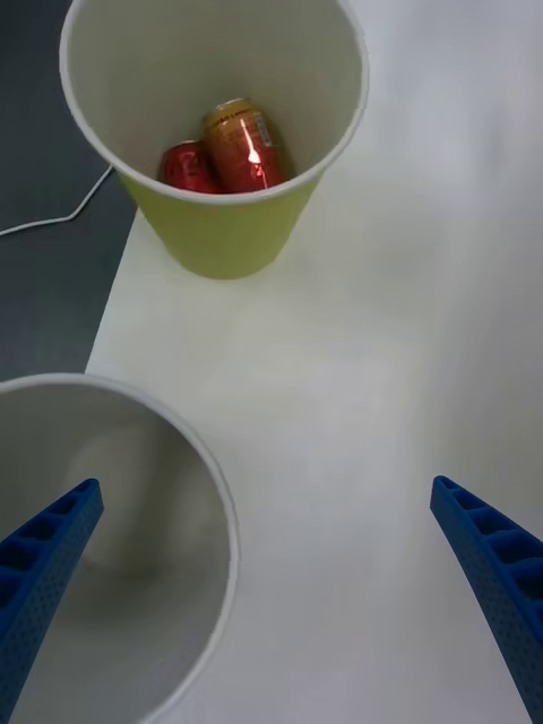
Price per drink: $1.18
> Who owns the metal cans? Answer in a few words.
Can't tell from the photo
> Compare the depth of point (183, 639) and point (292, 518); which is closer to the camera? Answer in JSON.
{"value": "point (183, 639)"}
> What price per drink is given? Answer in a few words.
$1.18 per drink
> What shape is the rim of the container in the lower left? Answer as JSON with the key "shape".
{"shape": "round"}
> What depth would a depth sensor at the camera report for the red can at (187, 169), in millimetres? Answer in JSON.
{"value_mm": 441}
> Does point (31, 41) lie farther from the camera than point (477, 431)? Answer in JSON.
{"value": true}
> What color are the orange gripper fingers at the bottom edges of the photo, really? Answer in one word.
Blue
